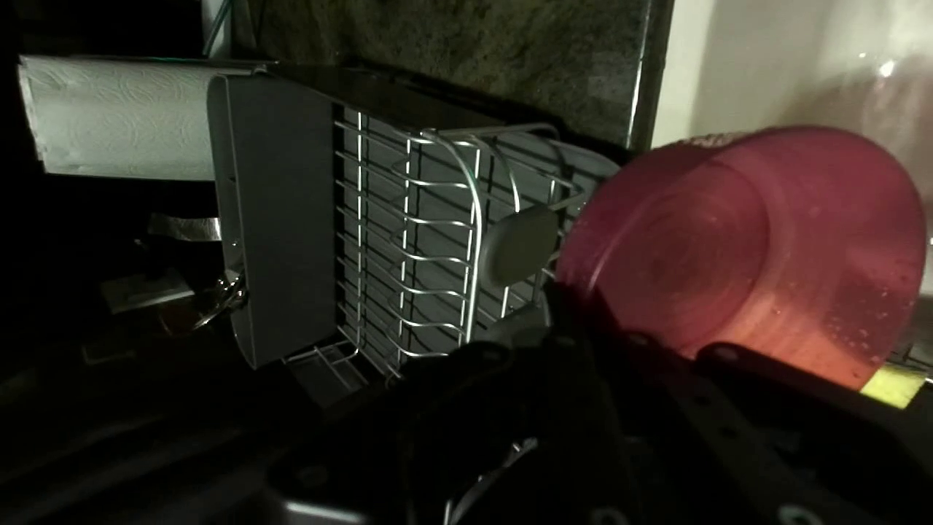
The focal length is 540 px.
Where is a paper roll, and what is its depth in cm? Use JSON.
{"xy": [123, 120], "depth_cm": 59.8}
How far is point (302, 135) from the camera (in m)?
0.526
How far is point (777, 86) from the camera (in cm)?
31.9
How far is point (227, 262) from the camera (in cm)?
57.8
